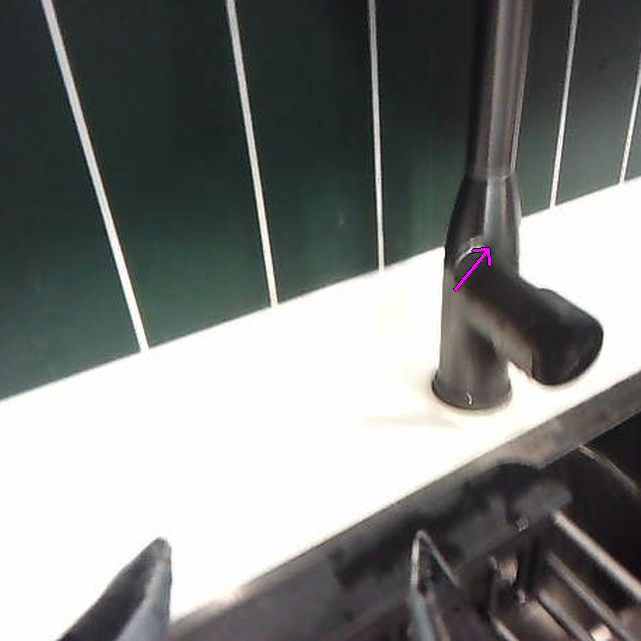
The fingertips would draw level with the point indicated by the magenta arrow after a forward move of 9.2 inches.
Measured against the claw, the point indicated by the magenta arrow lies right.
